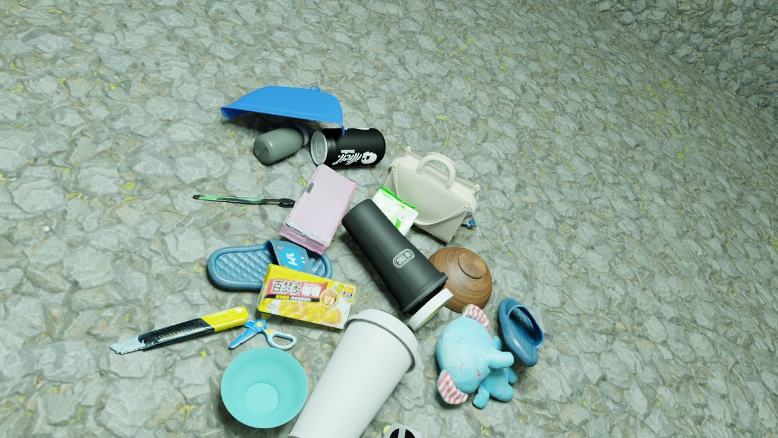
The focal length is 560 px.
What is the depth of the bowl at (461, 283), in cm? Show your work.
Edges: (457, 246), (480, 308)
Physical size across the line of sight ≈ 13.0 cm
Apparent size = √((480 - 457)² + (308 - 246)²) = 66 px
Distance = focal length × physical size / apparent size = 560 × 13.0 / 66 = 110.3 cm
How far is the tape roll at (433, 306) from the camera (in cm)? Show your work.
Edges: (410, 327), (449, 290)
Physical size across the line of sight ≈ 9.7 cm
Apparent size = √((449 - 410)² + (327 - 290)²) = 54 px
Distance = focal length × physical size / apparent size = 560 × 9.7 / 54 = 100.6 cm
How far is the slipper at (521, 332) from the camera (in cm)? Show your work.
Edges: (499, 304), (537, 361)
Physical size across the line of sight ≈ 12.9 cm
Apparent size = √((537 - 499)² + (361 - 304)²) = 69 px
Distance = focal length × physical size / apparent size = 560 × 12.9 / 69 = 104.7 cm
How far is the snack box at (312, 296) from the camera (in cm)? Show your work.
Edges: (262, 286), (350, 309)
Physical size across the line of sight ≈ 15.0 cm
Apparent size = √((350 - 262)² + (309 - 286)²) = 91 px
Distance = focal length × physical size / apparent size = 560 × 15.0 / 91 = 92.3 cm
